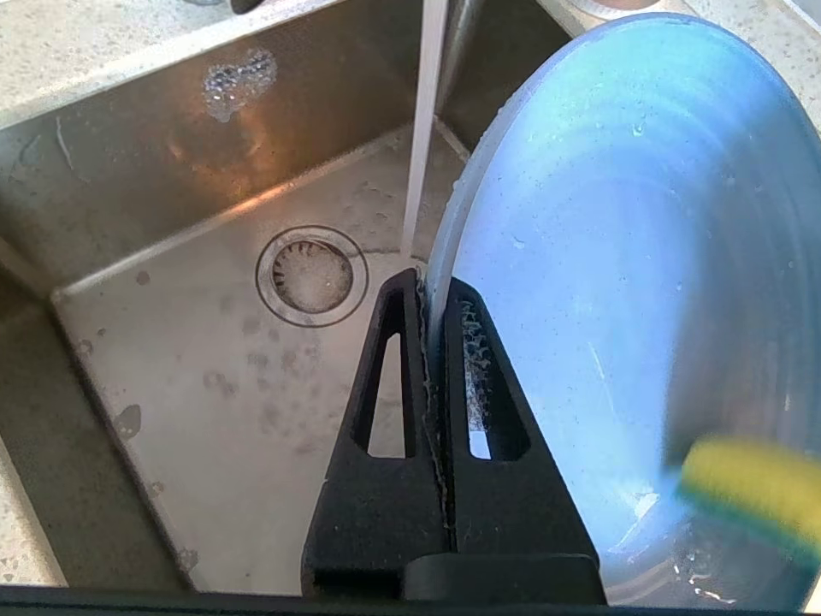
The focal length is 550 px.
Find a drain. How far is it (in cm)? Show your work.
Position in the image: (311, 263)
Edge pixels: (256, 276), (366, 276)
Size in the image = 366 - 256 = 110 px
Actual size ≈ 11.4 cm
Depth = focal length · actual size / size in the image = 550 · 11.4 / 110 = 57.0 cm
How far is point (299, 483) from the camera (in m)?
0.503
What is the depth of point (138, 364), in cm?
52.6
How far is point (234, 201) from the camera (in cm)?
58.7
